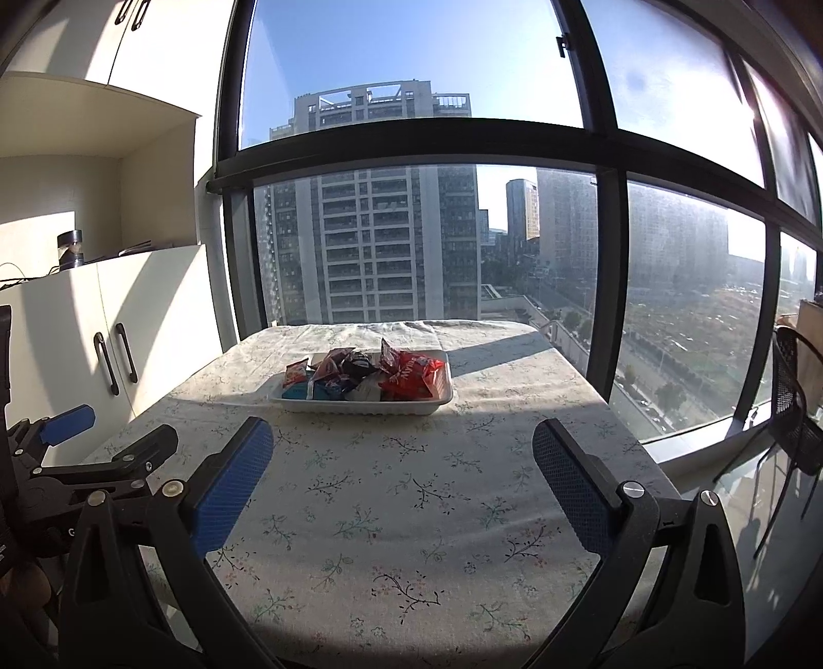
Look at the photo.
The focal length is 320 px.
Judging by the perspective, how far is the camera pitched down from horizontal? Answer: 18°
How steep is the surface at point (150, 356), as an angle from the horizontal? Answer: 90°
